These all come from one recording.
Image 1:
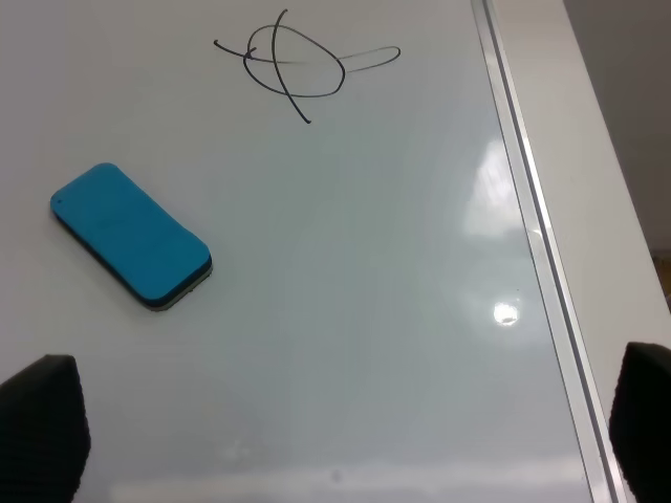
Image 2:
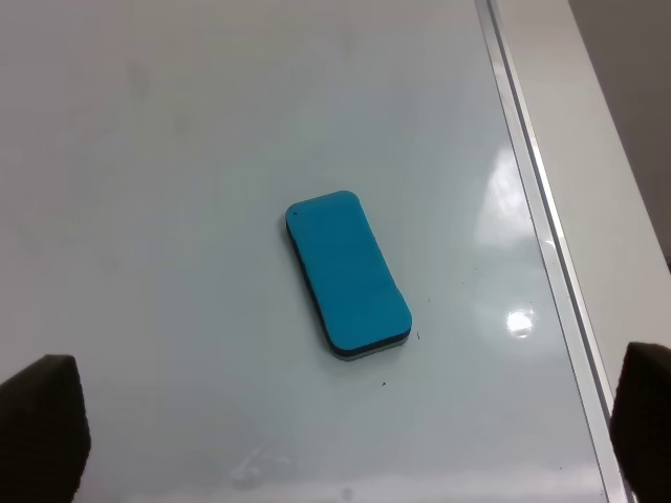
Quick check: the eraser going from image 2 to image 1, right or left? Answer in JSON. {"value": "left"}
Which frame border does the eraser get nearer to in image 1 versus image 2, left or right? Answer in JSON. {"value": "left"}
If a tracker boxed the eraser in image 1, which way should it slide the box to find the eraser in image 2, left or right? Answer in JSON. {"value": "right"}
